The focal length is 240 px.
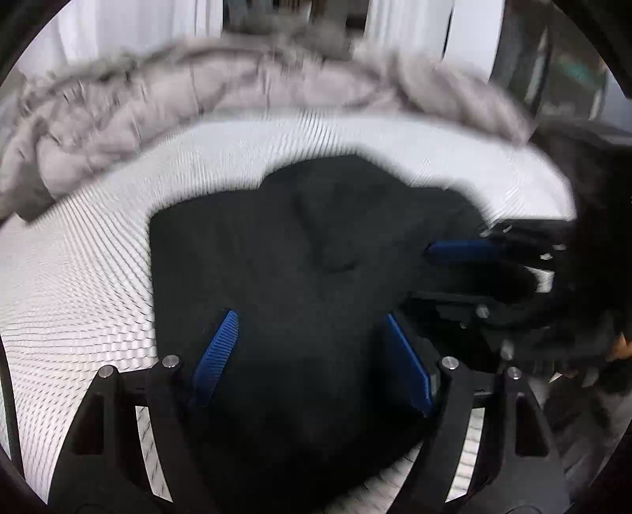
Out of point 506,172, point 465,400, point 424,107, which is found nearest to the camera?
point 465,400

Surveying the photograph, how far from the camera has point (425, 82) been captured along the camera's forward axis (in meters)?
0.474

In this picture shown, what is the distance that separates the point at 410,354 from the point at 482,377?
0.029 metres

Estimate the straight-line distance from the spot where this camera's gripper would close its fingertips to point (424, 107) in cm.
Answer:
67.4

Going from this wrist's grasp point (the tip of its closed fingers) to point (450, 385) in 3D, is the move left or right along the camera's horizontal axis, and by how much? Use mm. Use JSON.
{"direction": "right", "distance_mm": 43}

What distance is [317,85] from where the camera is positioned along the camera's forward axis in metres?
0.477

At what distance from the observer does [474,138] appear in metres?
0.480

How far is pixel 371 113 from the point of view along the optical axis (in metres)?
0.484

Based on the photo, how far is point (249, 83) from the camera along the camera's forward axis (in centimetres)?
45.7

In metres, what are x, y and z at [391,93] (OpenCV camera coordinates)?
(0.217, -0.428, 0.517)

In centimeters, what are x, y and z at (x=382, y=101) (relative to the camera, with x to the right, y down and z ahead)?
(19.1, -39.9, 52.3)

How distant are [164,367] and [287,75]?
61.0 centimetres

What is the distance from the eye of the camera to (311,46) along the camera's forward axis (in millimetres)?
484

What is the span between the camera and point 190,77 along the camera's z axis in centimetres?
41.5

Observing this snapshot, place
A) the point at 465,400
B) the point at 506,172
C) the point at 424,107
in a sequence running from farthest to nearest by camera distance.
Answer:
the point at 424,107
the point at 506,172
the point at 465,400

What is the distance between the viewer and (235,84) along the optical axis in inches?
17.85

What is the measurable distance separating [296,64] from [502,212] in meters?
0.547

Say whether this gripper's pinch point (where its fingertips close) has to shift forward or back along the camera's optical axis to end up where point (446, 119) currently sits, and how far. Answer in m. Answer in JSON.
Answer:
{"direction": "forward", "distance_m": 0.406}

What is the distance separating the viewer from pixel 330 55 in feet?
1.625

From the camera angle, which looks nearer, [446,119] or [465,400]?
[465,400]

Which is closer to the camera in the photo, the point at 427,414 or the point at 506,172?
the point at 427,414

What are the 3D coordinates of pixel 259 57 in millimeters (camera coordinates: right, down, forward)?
(-124, -503, 463)

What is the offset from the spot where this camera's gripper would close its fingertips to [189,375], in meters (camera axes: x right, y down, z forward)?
(-0.037, 0.003, -0.066)

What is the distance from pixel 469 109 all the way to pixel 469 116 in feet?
0.083

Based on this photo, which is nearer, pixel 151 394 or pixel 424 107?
pixel 151 394

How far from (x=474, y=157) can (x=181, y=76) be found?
26.39 inches

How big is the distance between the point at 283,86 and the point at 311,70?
3.35 inches
